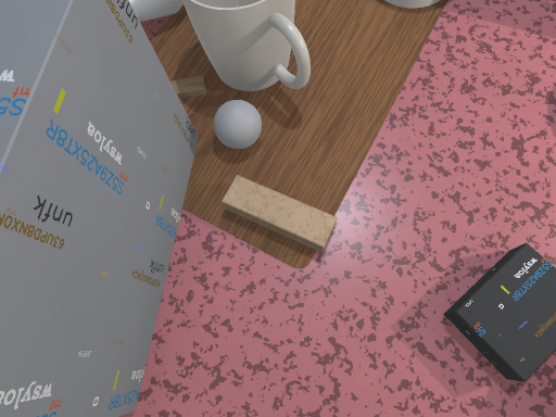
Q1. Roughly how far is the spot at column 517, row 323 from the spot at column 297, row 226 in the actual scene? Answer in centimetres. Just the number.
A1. 15.3

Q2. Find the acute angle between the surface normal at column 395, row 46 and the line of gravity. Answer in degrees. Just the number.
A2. 0

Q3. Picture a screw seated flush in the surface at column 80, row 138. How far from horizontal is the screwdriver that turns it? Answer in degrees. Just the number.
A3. 0

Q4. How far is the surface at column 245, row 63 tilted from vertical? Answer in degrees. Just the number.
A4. 6

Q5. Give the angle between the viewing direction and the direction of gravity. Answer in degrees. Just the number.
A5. 21

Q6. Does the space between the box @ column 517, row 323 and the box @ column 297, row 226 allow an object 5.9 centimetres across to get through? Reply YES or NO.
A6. YES

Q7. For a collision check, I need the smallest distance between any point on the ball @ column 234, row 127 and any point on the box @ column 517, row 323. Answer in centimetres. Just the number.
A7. 18.8

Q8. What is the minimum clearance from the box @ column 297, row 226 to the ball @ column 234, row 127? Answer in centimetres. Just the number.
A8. 2.4

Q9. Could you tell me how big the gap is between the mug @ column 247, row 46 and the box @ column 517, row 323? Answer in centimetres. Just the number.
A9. 18.8

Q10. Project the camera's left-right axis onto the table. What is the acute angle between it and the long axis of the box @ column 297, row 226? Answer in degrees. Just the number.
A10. 26

